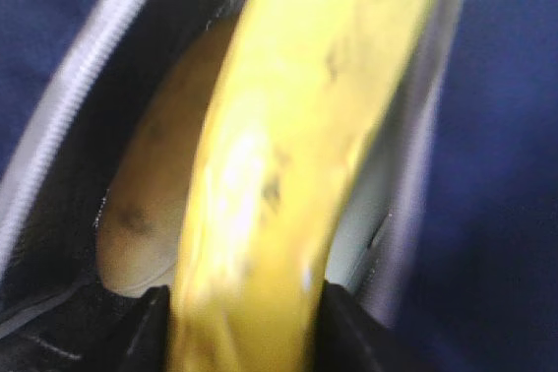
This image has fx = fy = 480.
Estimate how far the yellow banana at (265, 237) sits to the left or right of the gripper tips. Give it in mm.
right by 4 mm
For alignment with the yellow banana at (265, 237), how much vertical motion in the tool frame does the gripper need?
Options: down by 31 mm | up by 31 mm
up by 31 mm
